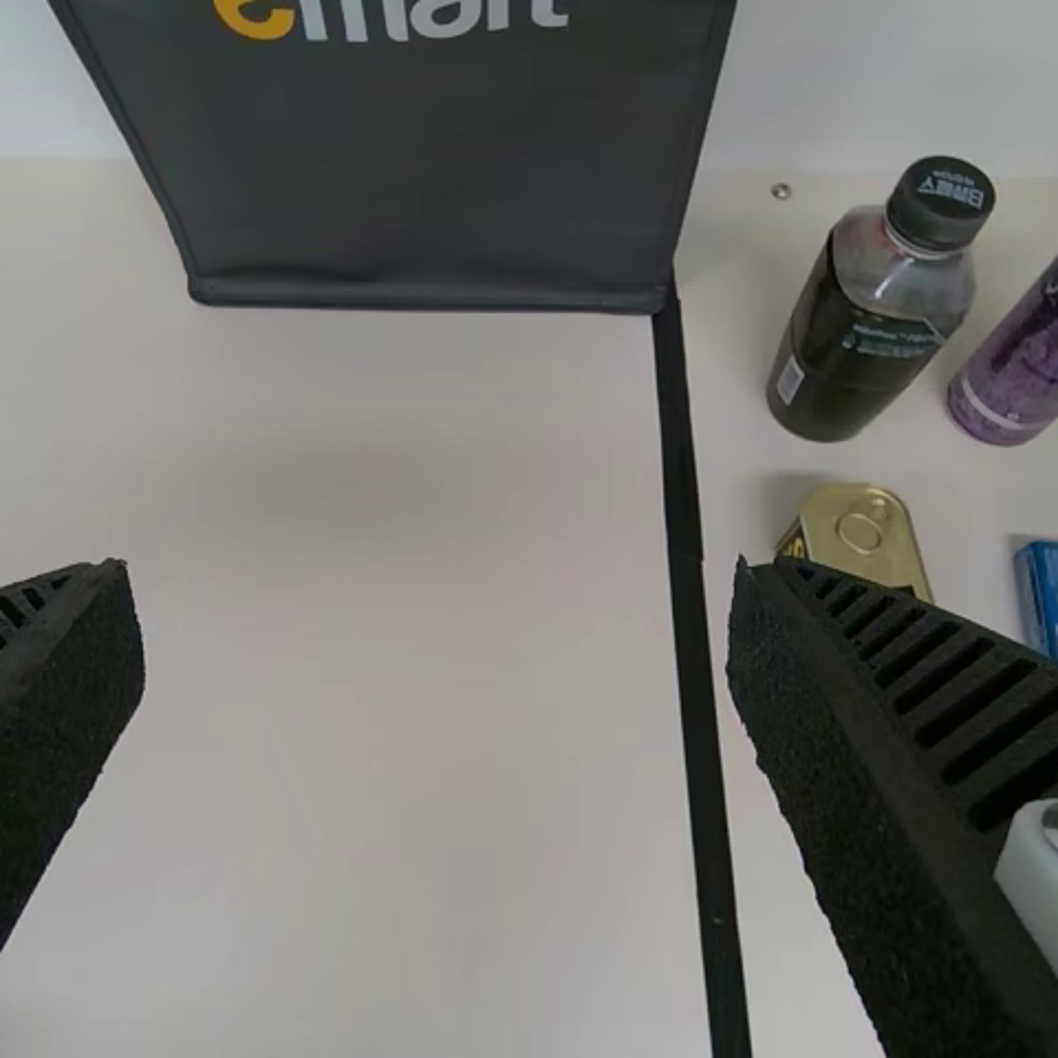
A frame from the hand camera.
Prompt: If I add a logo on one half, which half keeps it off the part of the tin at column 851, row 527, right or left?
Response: Left

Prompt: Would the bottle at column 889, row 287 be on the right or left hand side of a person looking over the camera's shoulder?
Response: Right

